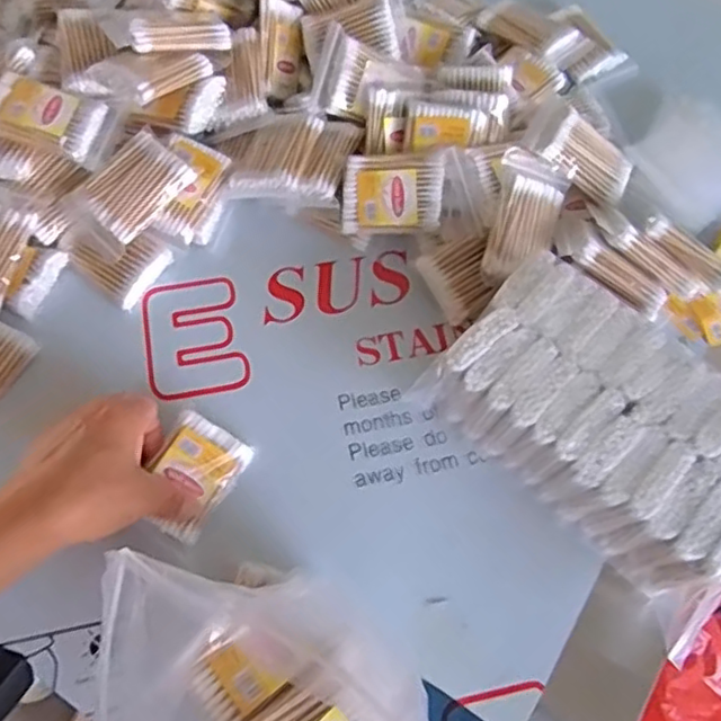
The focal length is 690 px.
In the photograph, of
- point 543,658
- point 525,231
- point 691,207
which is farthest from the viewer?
point 691,207

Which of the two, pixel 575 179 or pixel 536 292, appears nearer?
pixel 536 292

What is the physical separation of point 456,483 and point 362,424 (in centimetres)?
7.6

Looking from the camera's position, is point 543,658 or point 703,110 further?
point 703,110

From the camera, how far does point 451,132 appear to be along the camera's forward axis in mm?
512

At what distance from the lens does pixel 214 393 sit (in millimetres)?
487

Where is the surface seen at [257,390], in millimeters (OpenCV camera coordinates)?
(-73, 21, 490)

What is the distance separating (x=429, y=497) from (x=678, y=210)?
306mm

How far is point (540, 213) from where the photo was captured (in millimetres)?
503

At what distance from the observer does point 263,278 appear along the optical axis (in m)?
0.526

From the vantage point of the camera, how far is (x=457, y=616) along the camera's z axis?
1.422 ft

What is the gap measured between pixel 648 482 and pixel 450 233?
23.1 centimetres

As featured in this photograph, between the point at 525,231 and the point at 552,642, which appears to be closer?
the point at 552,642

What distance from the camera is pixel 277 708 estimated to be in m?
0.316

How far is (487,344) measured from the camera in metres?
0.429

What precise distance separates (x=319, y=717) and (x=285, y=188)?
1.151ft

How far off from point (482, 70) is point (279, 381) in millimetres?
284

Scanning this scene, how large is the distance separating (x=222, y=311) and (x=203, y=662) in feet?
0.848

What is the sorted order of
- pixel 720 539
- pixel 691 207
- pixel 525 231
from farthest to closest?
pixel 691 207, pixel 525 231, pixel 720 539

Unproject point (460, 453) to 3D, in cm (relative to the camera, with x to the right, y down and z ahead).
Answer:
(6.9, 6.4, 47.7)

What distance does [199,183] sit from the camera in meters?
0.516

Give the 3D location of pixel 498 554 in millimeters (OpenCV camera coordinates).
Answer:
(90, 127, 451)

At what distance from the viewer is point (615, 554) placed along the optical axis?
45.0 cm
